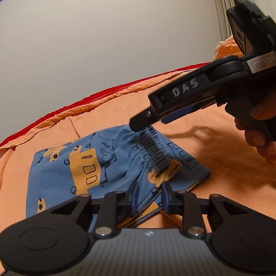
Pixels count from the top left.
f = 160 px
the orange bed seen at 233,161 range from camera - 0.185 m
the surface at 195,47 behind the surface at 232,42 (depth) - 1.265 m
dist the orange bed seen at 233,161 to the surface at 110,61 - 1.411 m
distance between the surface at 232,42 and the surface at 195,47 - 1.539 m
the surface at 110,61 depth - 1.331 m
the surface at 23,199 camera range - 0.206 m
